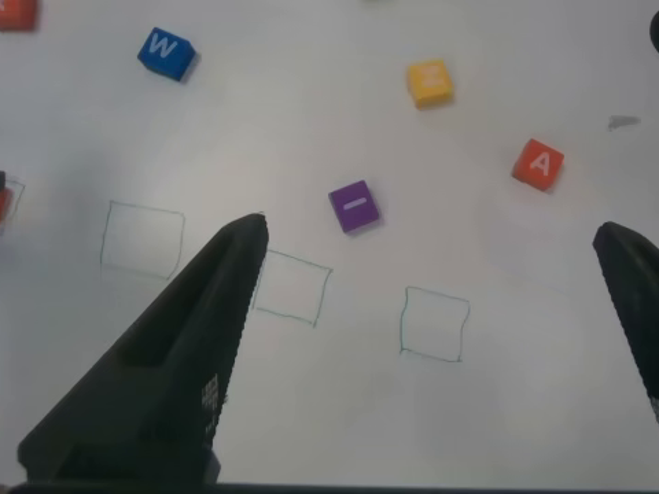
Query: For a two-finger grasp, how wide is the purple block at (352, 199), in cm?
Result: 2.9 centimeters
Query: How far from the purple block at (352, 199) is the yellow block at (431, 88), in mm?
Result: 110 millimeters
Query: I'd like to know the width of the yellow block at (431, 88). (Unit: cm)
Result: 3.3 centimeters
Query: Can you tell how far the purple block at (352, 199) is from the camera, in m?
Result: 0.333 meters
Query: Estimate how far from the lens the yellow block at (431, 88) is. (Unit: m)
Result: 0.351 meters
